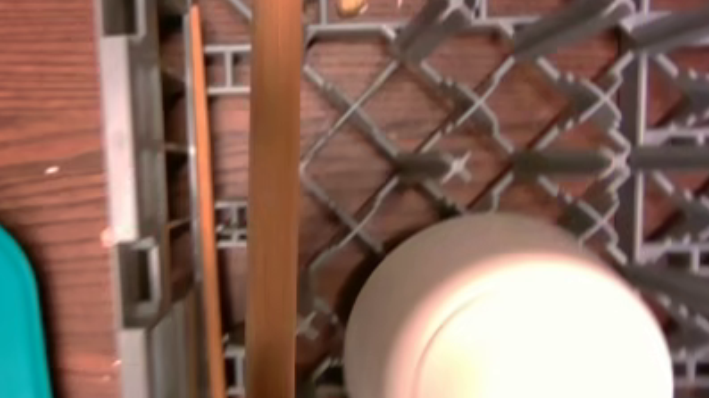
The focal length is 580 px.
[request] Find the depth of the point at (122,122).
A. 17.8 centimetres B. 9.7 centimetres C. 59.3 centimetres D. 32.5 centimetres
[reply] A
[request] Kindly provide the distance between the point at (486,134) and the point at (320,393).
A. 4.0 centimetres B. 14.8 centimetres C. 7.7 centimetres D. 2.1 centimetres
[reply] B
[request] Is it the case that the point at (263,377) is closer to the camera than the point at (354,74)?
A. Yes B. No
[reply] A
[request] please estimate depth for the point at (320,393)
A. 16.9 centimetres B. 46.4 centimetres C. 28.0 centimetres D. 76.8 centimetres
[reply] C
